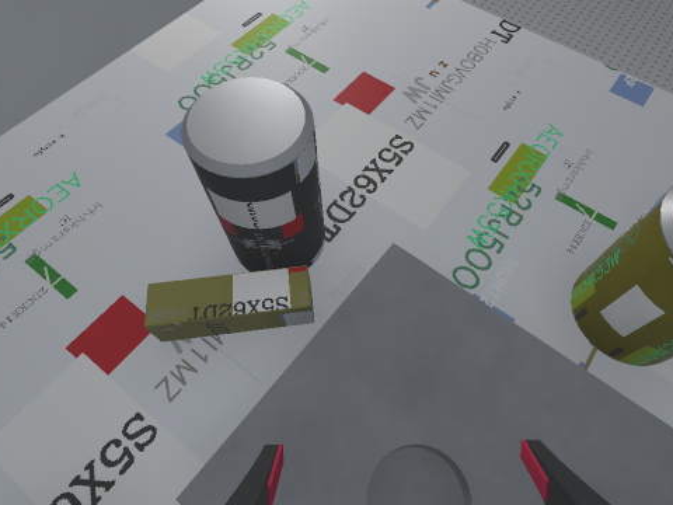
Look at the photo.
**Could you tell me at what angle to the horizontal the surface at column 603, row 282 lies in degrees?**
Approximately 90 degrees.

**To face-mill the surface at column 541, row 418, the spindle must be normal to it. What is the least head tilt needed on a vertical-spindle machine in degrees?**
Approximately 0 degrees.

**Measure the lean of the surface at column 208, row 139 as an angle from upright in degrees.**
Approximately 90 degrees.

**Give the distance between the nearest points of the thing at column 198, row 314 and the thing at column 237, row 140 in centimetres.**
Approximately 0.5 centimetres.

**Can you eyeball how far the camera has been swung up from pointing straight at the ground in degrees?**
Approximately 28 degrees.

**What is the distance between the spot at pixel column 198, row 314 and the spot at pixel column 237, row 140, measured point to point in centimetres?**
Approximately 11.3 centimetres.

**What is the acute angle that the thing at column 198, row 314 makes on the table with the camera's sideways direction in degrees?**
Approximately 6 degrees.

